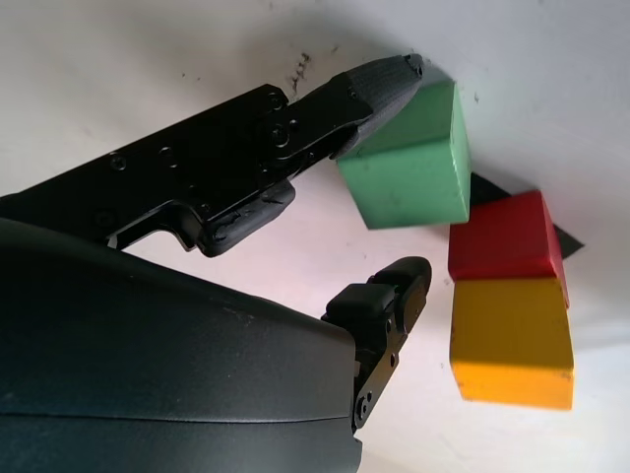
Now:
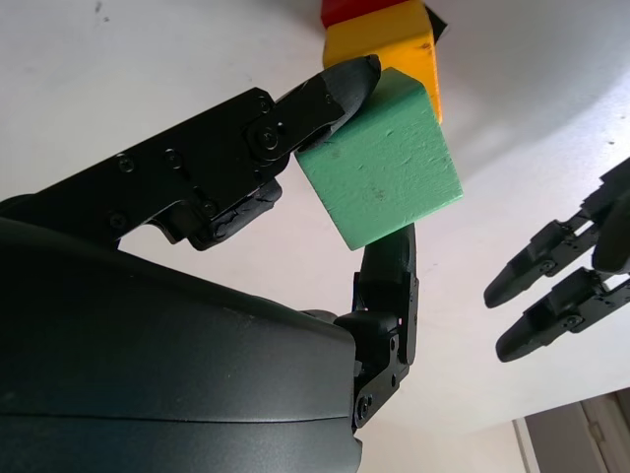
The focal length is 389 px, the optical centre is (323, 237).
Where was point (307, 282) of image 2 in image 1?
[393, 390]
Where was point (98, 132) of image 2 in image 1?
[215, 267]
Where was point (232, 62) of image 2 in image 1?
[344, 239]
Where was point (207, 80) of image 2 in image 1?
[318, 248]
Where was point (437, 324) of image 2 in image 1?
[527, 443]
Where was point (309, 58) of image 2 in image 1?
[422, 247]
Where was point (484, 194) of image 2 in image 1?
[601, 365]
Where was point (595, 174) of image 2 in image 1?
out of view
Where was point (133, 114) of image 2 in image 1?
[247, 261]
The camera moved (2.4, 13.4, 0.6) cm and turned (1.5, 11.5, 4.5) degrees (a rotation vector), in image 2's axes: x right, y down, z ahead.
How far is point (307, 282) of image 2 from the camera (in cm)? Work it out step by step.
Same point in image 1: (393, 390)
Lens distortion: small
With the camera's turn undone = (393, 390) rotated by (-1.5, -11.5, -4.5) degrees = (327, 396)
Shift in y = 396 - 282 = 114 px
Pixels from centre = 396 - 237 = 159 px
Depth = (focal length × move down - pixels from centre × move ahead) / shift = (389 × 13.4 - 159 × 0.6) / 114 = (5212.6 - 95.4) / 114 = 5117.2 / 114 = 44.9 cm
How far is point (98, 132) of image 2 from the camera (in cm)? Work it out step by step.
Same point in image 1: (215, 267)
Lens distortion: small
With the camera's turn undone = (215, 267) rotated by (-1.5, -11.5, -4.5) degrees = (128, 292)
Shift in y = 292 - 132 = 160 px
Pixels from centre = 292 - 237 = 55 px
Depth = (focal length × move down - pixels from centre × move ahead) / shift = (389 × 13.4 - 55 × 0.6) / 160 = (5212.6 - 33) / 160 = 5179.6 / 160 = 32.4 cm
